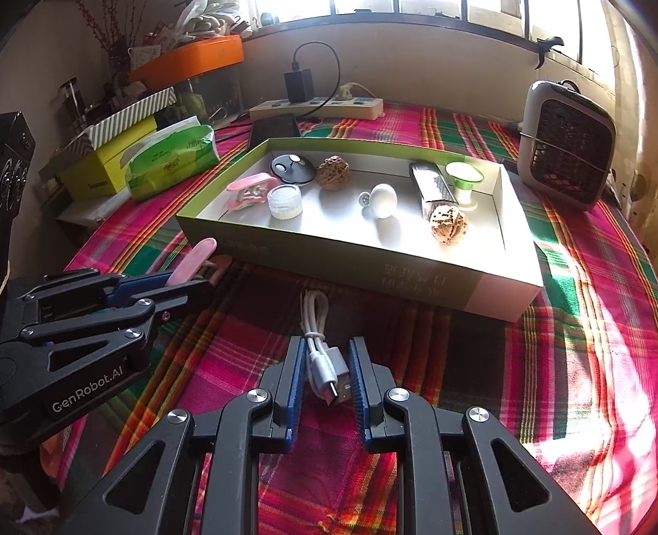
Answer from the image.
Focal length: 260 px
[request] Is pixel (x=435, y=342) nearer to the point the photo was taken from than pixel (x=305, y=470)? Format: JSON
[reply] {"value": false}
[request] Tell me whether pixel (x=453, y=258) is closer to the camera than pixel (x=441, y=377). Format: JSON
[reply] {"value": false}
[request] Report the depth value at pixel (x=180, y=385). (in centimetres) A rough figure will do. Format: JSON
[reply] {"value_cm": 11}
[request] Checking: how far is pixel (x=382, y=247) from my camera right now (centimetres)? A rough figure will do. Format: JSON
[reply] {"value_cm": 12}
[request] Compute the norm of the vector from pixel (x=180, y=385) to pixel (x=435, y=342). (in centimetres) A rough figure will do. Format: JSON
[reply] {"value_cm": 13}
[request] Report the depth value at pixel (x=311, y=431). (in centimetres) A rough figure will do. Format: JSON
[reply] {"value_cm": 10}
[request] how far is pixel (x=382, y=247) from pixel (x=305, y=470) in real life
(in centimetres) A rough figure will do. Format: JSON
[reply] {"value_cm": 10}
